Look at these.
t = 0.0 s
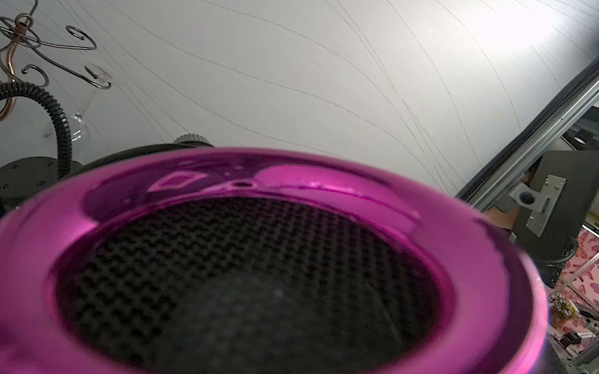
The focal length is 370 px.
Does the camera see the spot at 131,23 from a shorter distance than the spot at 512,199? Yep.
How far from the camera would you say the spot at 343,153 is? Around 0.783 m.
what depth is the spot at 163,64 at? It's 0.654 m away.
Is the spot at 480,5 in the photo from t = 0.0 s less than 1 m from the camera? Yep.
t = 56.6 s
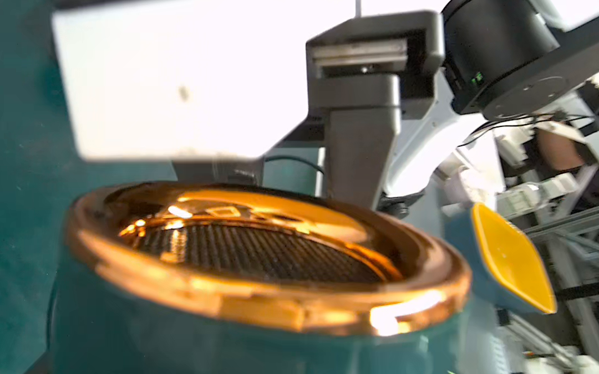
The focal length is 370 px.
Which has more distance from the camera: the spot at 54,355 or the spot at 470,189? That's the spot at 470,189.
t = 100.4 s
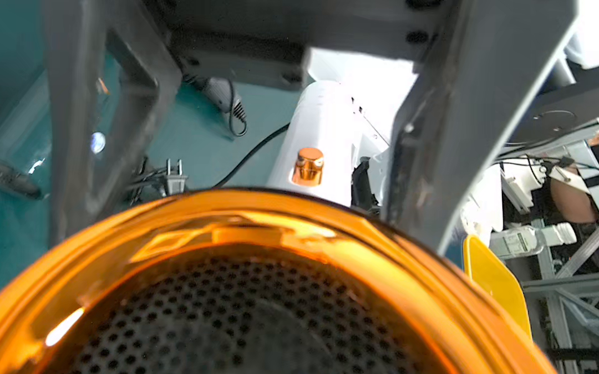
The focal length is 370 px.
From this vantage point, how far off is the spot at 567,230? Approximately 0.964 m.
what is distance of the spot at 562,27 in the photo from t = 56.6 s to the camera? About 0.247 m from the camera.
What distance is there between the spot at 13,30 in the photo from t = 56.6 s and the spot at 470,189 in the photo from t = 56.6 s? Looks like 0.919 m.
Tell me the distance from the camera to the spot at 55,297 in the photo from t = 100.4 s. I'd estimate 0.055 m.
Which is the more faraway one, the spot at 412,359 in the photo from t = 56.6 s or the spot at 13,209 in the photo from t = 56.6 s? The spot at 13,209 in the photo from t = 56.6 s is further away.
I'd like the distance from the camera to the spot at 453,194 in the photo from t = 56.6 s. 0.944 m or so.
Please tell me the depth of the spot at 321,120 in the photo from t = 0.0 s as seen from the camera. That's 0.747 m.
